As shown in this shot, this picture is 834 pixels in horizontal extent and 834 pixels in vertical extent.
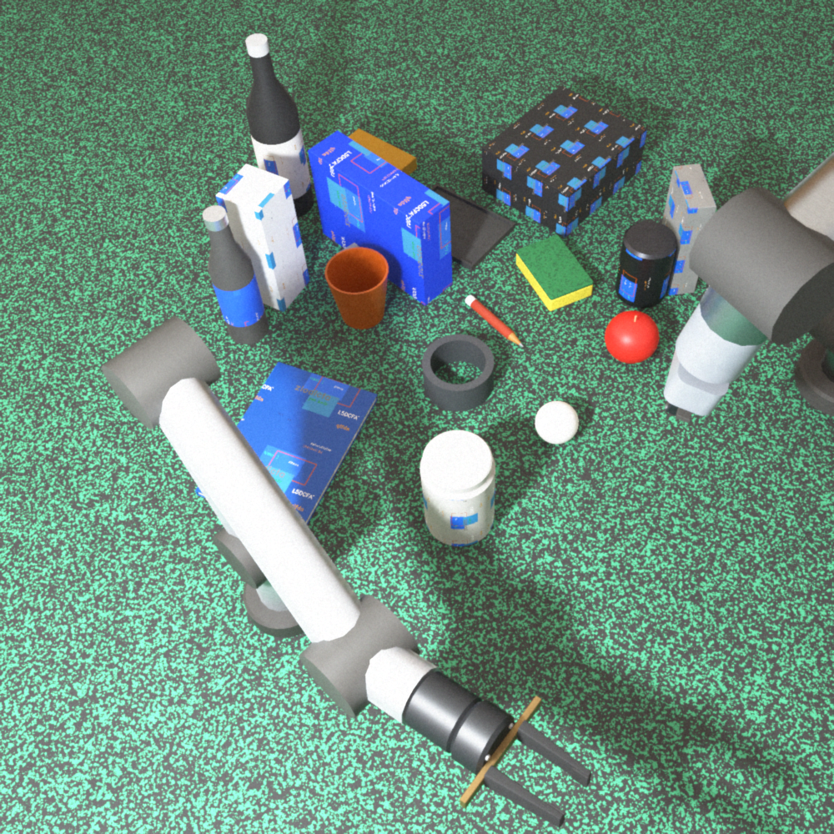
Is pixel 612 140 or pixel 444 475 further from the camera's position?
pixel 612 140

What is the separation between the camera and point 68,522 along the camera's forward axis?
4.203 feet

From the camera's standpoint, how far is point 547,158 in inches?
59.16

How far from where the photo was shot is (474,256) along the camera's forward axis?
1.509m

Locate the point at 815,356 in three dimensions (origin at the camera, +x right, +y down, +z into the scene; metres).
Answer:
(0.539, -0.082, 1.325)

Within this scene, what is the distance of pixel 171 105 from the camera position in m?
1.766

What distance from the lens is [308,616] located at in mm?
867

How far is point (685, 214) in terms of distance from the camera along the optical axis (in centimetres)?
132.3

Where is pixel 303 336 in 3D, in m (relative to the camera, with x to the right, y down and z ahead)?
(-0.167, -0.118, 1.440)

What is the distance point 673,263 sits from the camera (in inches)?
55.38

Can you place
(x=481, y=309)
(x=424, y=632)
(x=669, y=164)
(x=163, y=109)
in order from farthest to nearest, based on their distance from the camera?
(x=163, y=109) → (x=669, y=164) → (x=481, y=309) → (x=424, y=632)

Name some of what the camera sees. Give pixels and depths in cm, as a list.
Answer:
- jar [458,487]: 111.6 cm
- box [686,221]: 132.4 cm

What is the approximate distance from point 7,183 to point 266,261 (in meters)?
0.588

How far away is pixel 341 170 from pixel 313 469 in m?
0.433

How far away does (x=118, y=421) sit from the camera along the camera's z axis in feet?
4.495

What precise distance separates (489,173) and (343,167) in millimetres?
272

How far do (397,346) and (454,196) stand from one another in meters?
0.316

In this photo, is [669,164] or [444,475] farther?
[669,164]
